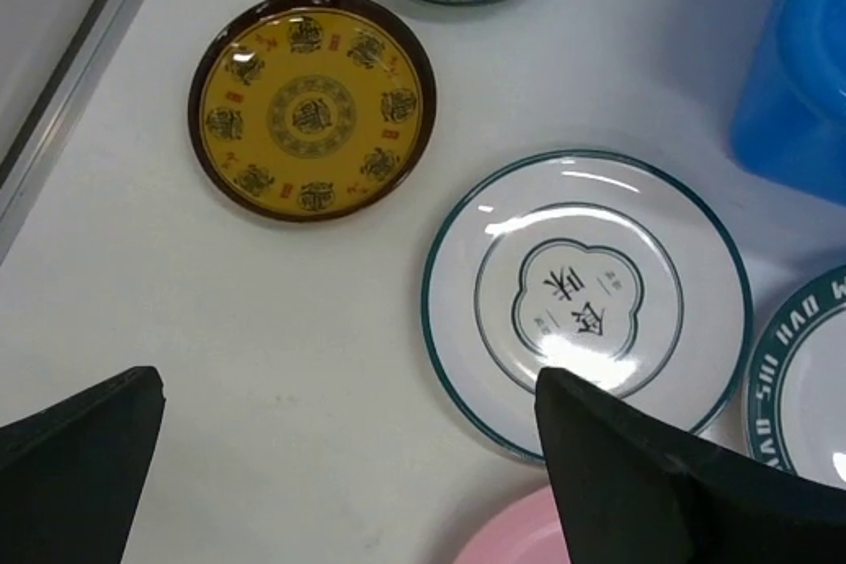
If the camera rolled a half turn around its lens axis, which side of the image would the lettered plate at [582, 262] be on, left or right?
left
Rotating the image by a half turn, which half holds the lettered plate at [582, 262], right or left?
left
